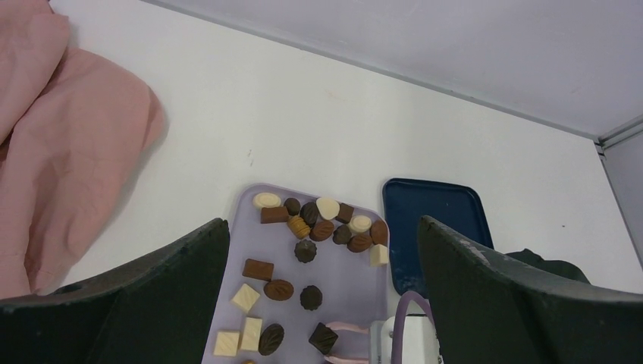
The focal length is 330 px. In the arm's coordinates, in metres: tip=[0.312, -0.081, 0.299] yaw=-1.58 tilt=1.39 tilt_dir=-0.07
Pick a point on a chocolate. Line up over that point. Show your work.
Chocolate: pixel (258, 269)
Where the gripper would land: (252, 306)
Error right in the picture ≈ 0.003 m
Error up in the picture ≈ 0.042 m
Picture right, in the arm's axes = (cos(yaw), sin(yaw)) = (cos(-1.58), sin(-1.58)) = (-0.009, -1.000)
Picture up, in the arm's axes = (-sin(yaw), cos(yaw)) = (1.000, -0.009)
Move = error right × picture right + error up × picture up = 0.003 × (-0.009, -1.000) + 0.042 × (1.000, -0.009) = (0.042, -0.003) m
New position = tip + move = (0.312, -0.081) + (0.042, -0.003) = (0.354, -0.084) m
Length of the move = √(0.042² + (-0.003)²) = 0.042 m
Lined up before the move (within 0.02 m)? 0.042 ≥ 0.02, so no
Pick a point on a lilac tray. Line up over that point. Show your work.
Lilac tray: pixel (351, 282)
Where the gripper would land: (252, 306)
Error right in the picture ≈ 0.129 m
Error up in the picture ≈ 0.036 m
Picture right, in the arm's axes = (cos(yaw), sin(yaw)) = (cos(-1.58), sin(-1.58)) = (-0.009, -1.000)
Picture up, in the arm's axes = (-sin(yaw), cos(yaw)) = (1.000, -0.009)
Move = error right × picture right + error up × picture up = 0.129 × (-0.009, -1.000) + 0.036 × (1.000, -0.009) = (0.035, -0.129) m
New position = tip + move = (0.312, -0.081) + (0.035, -0.129) = (0.347, -0.210) m
Length of the move = √(0.035² + (-0.129)²) = 0.134 m
Lined up before the move (within 0.02 m)? 0.134 ≥ 0.02, so no
